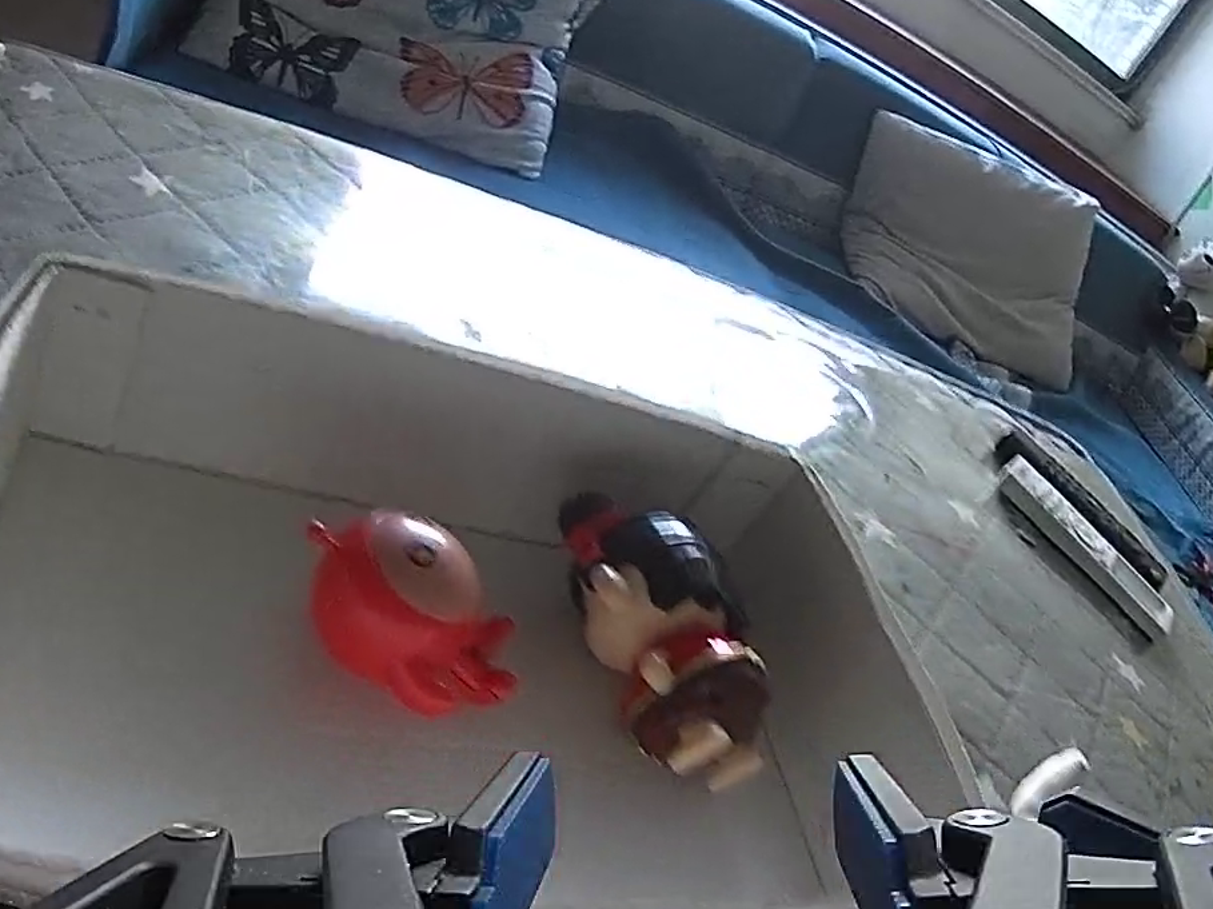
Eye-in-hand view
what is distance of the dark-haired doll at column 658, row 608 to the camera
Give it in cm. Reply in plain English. The z-distance from the camera to the dark-haired doll at column 658, row 608 is 31 cm.
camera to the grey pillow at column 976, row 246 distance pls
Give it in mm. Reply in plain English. The depth of the grey pillow at column 976, row 246 is 1946 mm.
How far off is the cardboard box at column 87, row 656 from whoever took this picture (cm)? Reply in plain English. The distance between the lens and the cardboard box at column 87, row 656 is 23 cm.
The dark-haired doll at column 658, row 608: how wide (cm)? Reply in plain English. The dark-haired doll at column 658, row 608 is roughly 5 cm across.
